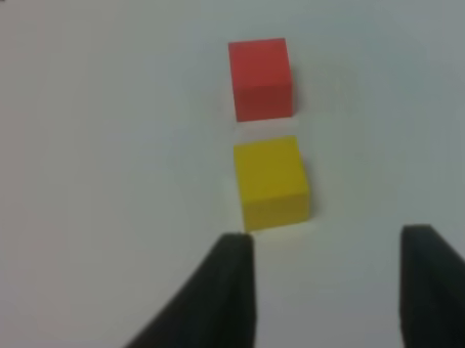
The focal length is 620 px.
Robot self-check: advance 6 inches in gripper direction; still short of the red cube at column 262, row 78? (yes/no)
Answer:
Yes.
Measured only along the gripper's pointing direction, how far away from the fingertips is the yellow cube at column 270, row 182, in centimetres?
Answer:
Around 22.3 centimetres.
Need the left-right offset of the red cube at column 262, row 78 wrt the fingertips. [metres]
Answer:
0.019 metres to the left.
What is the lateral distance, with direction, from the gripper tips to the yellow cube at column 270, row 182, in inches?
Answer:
0.5 inches to the left.
